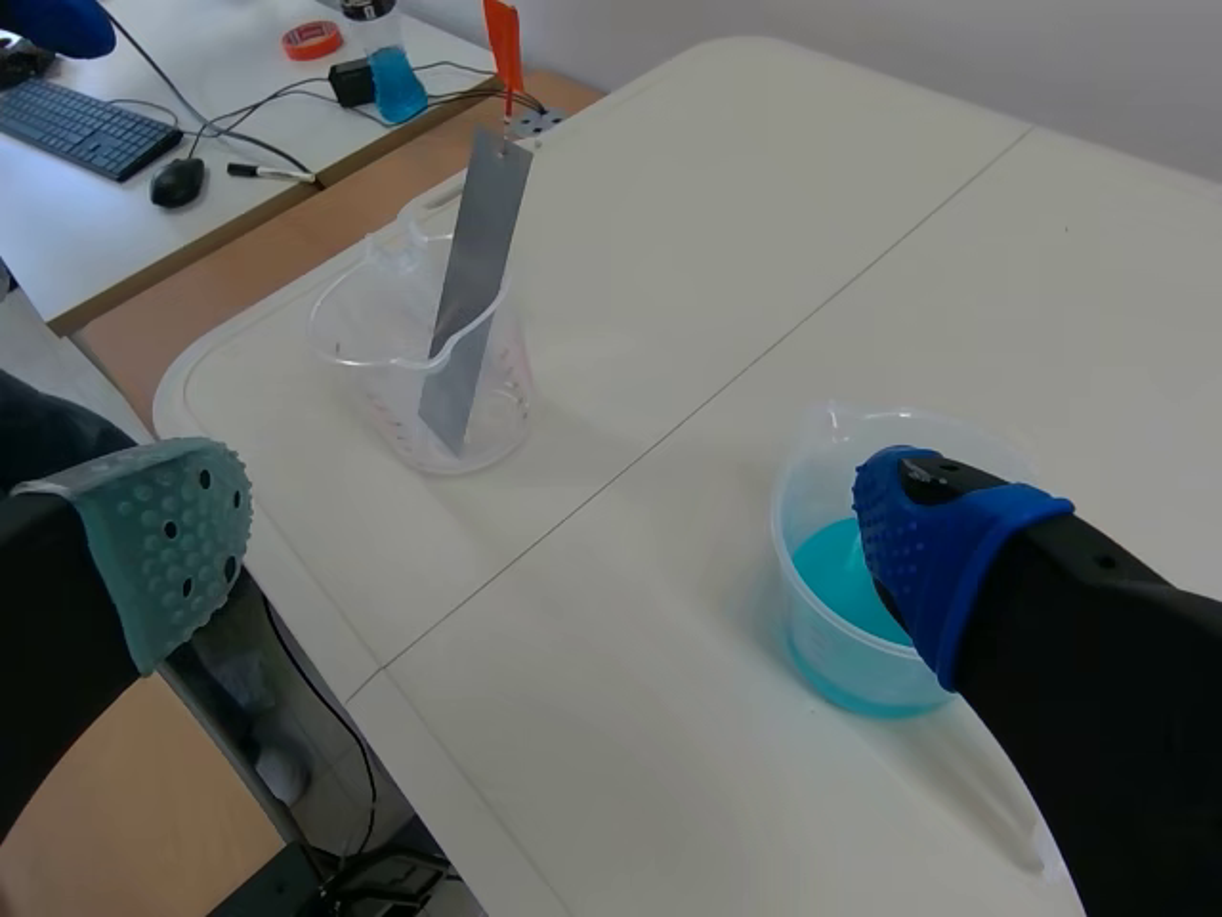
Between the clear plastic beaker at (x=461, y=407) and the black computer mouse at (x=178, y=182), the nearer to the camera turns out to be the clear plastic beaker.
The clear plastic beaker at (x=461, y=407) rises 9.1 cm from the tabletop.
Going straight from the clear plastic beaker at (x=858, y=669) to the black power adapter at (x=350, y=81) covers 105.1 cm.
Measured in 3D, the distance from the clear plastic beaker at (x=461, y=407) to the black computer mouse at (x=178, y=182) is 84.3 cm.
